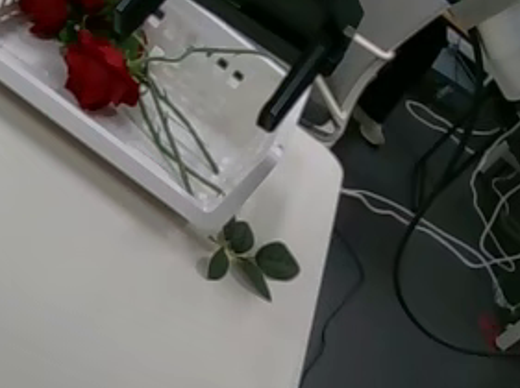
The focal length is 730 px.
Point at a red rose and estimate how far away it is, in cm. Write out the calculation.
Location: (95, 71)
Endpoints: (100, 40), (104, 108)
Size in the image = sqrt((104 - 100)^2 + (108 - 40)^2) = 68 px
True size ≈ 7.1 cm
Depth = focal length * true size / size in the image = 730 * 7.1 / 68 = 76.2 cm
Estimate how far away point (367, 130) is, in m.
3.393
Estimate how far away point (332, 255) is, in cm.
259.3
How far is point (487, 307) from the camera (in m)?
3.045
